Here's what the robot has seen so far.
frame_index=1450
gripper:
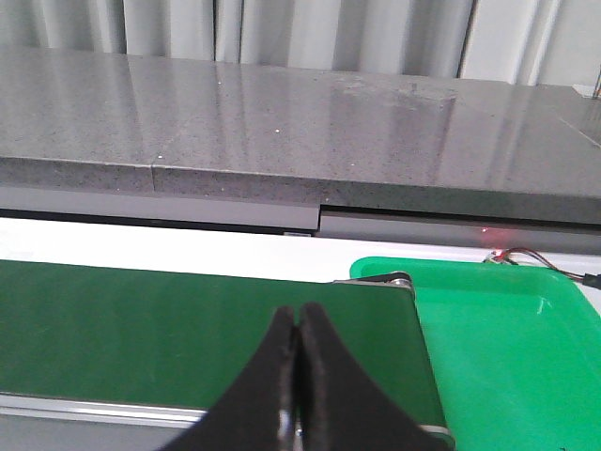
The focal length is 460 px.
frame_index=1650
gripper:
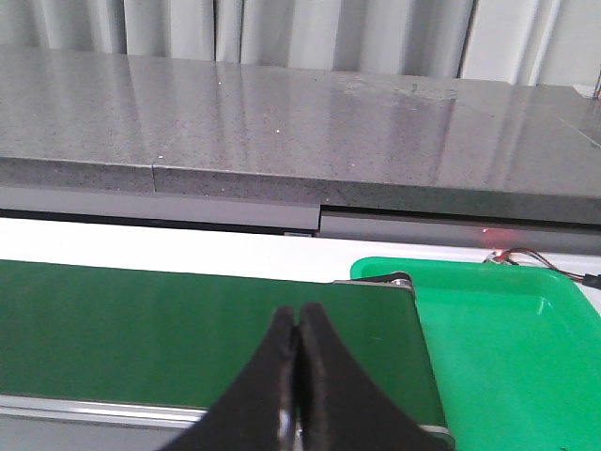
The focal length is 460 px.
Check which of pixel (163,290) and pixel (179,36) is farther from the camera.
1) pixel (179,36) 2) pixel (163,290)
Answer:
1
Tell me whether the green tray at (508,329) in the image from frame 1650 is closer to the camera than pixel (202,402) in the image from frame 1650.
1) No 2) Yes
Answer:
1
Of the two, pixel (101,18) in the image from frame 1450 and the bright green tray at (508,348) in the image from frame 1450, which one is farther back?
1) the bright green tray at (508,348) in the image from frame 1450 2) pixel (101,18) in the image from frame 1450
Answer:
2
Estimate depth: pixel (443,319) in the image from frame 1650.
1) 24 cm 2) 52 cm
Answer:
2
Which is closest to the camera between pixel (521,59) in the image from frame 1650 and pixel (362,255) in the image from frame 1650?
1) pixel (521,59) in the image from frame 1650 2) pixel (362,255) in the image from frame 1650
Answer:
2
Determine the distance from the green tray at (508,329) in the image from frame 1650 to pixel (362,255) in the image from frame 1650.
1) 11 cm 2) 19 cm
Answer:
2
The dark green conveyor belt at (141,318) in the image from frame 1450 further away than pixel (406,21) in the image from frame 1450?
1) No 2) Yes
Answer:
1
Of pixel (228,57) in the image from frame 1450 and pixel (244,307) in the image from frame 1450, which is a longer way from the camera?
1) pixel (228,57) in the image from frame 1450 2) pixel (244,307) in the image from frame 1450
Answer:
1
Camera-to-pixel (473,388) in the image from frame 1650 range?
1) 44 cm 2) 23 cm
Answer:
1
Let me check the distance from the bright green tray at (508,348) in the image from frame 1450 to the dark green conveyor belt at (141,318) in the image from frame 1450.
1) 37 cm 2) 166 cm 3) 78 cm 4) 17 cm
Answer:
1
